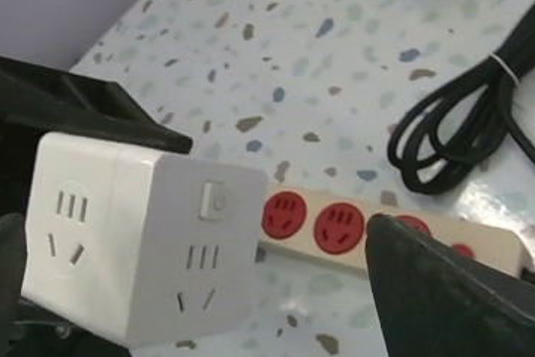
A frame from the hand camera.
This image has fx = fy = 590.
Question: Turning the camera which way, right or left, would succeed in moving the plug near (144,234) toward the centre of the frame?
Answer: left

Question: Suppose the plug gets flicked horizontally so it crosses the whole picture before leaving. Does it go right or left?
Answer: right

